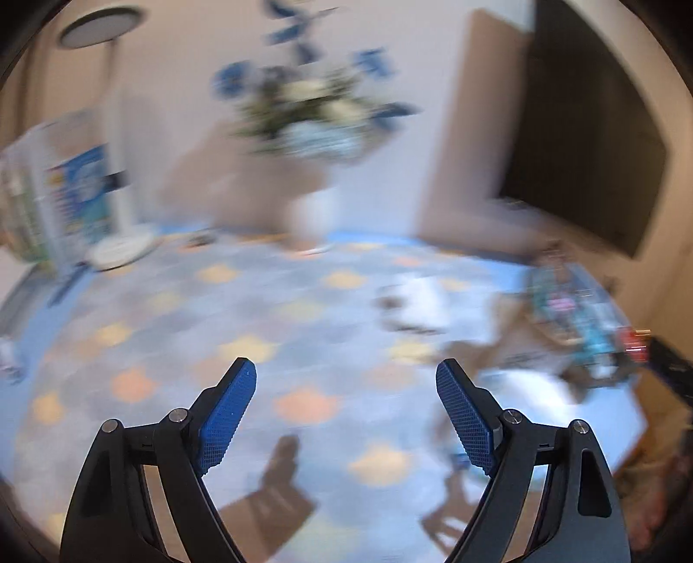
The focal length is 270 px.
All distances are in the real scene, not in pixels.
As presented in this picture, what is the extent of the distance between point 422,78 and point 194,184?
0.473 metres

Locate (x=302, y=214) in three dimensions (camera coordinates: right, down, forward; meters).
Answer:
(-0.064, -0.117, 0.401)

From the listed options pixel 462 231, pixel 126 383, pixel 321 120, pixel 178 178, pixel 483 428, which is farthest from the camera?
pixel 462 231

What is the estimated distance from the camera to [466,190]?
0.506 metres

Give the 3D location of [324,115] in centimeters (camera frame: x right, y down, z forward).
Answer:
(-2.7, -24.1, 31.4)

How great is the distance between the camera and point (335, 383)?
0.888ft

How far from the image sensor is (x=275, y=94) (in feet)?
1.047

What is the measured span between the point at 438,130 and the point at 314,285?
0.373 metres

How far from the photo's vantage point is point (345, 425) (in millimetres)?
235

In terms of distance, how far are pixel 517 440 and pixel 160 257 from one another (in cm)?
49.6

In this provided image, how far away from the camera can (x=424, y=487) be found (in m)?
0.190

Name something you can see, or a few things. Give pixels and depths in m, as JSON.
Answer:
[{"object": "patterned tablecloth", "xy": [259, 328], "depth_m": 0.310}]

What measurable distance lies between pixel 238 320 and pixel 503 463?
0.317 metres

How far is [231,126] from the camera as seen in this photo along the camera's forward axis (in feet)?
1.240

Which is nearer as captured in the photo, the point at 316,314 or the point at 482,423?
the point at 482,423

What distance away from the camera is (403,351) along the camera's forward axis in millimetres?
319

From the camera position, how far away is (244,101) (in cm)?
33.1

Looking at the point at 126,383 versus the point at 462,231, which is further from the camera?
the point at 462,231
